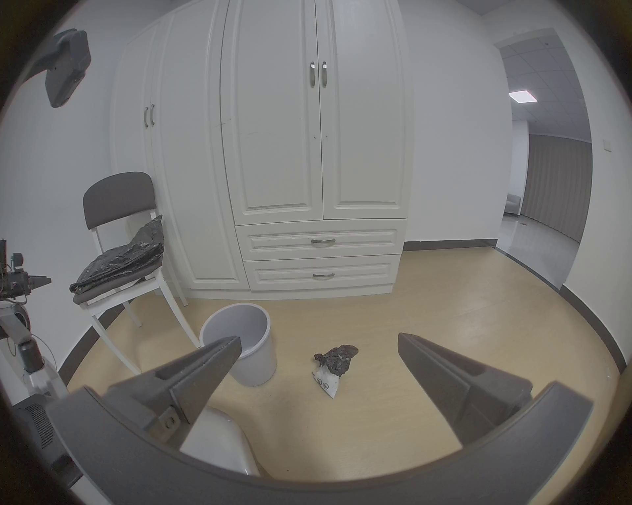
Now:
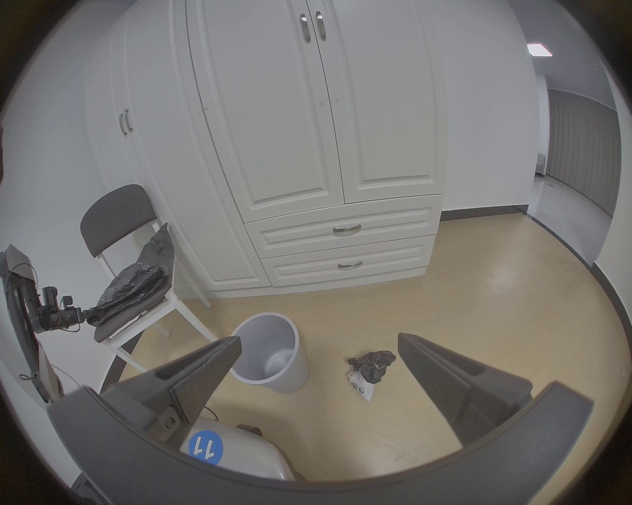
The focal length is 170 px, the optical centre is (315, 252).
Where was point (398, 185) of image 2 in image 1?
[369, 208]
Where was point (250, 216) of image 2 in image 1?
[241, 220]
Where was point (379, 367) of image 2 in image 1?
[342, 358]
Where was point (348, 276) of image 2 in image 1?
[321, 287]
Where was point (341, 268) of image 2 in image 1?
[315, 278]
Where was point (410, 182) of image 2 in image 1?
[379, 206]
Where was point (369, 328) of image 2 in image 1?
[336, 334]
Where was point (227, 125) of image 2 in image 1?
[237, 140]
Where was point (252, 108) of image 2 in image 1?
[260, 131]
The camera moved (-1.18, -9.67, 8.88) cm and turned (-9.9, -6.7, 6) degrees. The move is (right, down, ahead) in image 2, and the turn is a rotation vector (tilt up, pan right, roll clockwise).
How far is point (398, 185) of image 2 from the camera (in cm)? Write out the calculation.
Same point in image 1: (369, 208)
Lens distortion: too large to triangulate
Depth: about 54.4 cm
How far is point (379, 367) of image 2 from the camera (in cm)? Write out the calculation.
Same point in image 1: (342, 358)
Lens distortion: too large to triangulate
Depth: about 41.0 cm
